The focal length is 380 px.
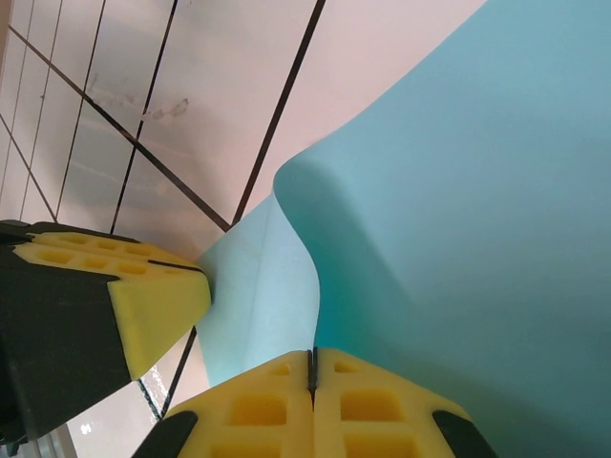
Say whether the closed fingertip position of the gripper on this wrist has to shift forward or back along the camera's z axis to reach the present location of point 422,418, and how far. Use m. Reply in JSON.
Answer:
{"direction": "back", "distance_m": 0.032}

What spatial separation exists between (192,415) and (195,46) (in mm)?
159

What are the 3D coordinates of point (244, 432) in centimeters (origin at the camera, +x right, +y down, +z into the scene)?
(-0.9, 3.1, 5.9)

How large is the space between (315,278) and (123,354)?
68 millimetres

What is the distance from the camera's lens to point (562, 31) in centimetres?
7.6

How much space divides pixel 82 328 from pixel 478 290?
112 mm

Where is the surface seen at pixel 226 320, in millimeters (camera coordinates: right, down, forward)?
(-30, 33, 145)

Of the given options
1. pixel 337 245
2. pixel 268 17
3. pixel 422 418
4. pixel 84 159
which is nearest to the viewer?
pixel 422 418

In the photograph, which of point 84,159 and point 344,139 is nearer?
point 344,139

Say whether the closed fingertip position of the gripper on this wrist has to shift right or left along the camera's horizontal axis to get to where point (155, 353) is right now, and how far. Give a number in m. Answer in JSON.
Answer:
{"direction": "left", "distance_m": 0.053}

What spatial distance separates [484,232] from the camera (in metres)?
0.084

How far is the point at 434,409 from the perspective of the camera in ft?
0.207

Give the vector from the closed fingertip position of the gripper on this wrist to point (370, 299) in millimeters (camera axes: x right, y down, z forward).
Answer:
(16, -17, 9)

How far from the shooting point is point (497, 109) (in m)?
0.083

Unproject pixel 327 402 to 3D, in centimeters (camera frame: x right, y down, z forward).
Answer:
(0.4, 3.0, 6.6)

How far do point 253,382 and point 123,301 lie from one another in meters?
0.063

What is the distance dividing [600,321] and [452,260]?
0.029 meters

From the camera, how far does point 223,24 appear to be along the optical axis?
155 millimetres

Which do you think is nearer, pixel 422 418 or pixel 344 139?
pixel 422 418

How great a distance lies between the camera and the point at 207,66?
16.1cm

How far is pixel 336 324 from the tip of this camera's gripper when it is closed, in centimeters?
1.9

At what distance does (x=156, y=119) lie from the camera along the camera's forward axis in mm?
189

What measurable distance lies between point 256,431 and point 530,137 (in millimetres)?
78

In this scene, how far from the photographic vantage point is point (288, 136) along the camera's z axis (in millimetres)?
127

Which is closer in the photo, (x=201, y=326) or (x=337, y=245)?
(x=337, y=245)

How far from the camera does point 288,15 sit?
129 millimetres

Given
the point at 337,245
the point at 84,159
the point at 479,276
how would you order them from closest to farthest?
the point at 479,276, the point at 337,245, the point at 84,159
